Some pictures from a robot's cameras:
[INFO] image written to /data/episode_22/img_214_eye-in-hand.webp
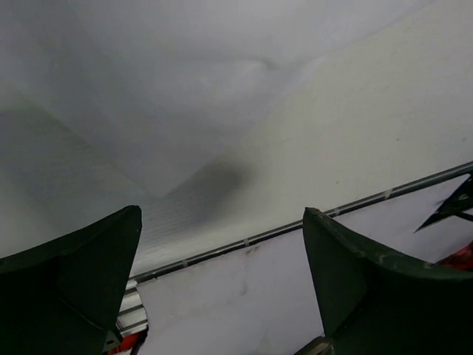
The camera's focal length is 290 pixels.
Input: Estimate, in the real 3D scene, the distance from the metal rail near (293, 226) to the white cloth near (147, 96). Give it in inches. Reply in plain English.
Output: As the crow flies, the metal rail near (293, 226) to the white cloth near (147, 96) is 7.0 in.
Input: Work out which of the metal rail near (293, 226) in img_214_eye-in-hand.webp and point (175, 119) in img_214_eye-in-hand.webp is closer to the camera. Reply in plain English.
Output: Of the metal rail near (293, 226) in img_214_eye-in-hand.webp and point (175, 119) in img_214_eye-in-hand.webp, the camera is closer to point (175, 119) in img_214_eye-in-hand.webp.
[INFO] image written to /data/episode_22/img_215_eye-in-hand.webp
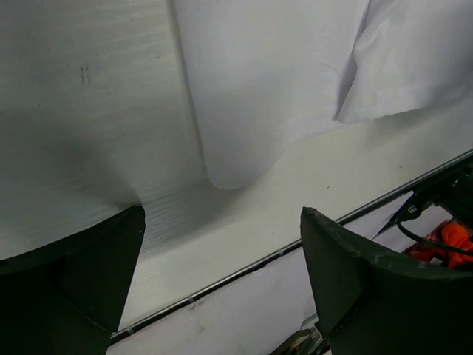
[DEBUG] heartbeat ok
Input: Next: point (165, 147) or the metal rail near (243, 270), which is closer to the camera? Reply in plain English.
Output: Comparing point (165, 147) with the metal rail near (243, 270), the nearer to the camera is point (165, 147).
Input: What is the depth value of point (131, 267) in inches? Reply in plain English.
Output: Point (131, 267) sits 5.3 in from the camera.
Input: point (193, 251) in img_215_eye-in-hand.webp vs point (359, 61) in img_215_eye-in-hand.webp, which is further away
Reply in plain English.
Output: Between point (193, 251) in img_215_eye-in-hand.webp and point (359, 61) in img_215_eye-in-hand.webp, the greater distance from the camera belongs to point (193, 251) in img_215_eye-in-hand.webp.
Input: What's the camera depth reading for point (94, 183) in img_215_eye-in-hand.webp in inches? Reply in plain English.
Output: The depth of point (94, 183) in img_215_eye-in-hand.webp is 5.0 in.
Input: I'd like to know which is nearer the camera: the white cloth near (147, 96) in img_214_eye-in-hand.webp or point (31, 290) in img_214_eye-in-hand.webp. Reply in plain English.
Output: Of the white cloth near (147, 96) in img_214_eye-in-hand.webp and point (31, 290) in img_214_eye-in-hand.webp, nearest the camera position is point (31, 290) in img_214_eye-in-hand.webp.
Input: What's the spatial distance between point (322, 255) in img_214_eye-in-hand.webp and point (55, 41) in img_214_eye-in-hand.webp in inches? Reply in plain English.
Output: The straight-line distance between point (322, 255) in img_214_eye-in-hand.webp and point (55, 41) in img_214_eye-in-hand.webp is 5.0 in.
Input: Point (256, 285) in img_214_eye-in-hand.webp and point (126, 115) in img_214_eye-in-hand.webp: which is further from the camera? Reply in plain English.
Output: Of the pair point (256, 285) in img_214_eye-in-hand.webp and point (126, 115) in img_214_eye-in-hand.webp, the one farther out is point (256, 285) in img_214_eye-in-hand.webp.
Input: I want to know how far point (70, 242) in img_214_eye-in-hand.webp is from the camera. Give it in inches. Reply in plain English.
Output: From where the picture was taken, point (70, 242) in img_214_eye-in-hand.webp is about 3.8 in away.
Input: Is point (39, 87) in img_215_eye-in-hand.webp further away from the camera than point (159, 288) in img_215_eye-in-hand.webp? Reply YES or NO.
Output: NO
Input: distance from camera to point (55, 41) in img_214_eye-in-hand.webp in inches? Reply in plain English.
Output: The depth of point (55, 41) in img_214_eye-in-hand.webp is 4.0 in.
